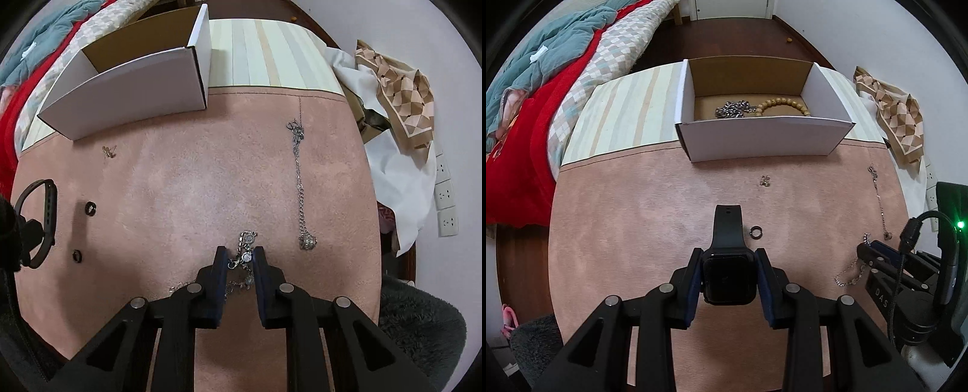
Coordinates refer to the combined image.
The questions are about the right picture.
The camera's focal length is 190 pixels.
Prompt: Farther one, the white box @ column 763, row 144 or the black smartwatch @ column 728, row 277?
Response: the white box

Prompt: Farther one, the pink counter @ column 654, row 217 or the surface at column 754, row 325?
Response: the pink counter @ column 654, row 217

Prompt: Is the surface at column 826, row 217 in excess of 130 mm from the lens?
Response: yes

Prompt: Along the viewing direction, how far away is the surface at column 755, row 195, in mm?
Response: 199 mm

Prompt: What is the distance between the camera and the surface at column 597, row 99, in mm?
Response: 253 mm

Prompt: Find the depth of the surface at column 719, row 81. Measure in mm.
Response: 218 mm

